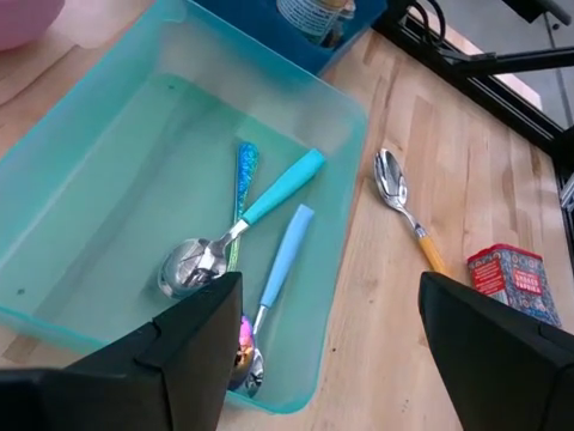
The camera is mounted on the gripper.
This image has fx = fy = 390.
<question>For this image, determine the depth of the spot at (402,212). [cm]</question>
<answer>39 cm</answer>
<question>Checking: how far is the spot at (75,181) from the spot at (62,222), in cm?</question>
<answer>3 cm</answer>
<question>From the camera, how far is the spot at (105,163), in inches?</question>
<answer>11 in</answer>
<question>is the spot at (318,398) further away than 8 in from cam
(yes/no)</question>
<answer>Yes</answer>
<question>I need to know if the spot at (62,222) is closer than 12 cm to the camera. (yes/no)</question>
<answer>No</answer>
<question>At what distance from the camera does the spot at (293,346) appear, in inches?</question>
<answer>10 in</answer>
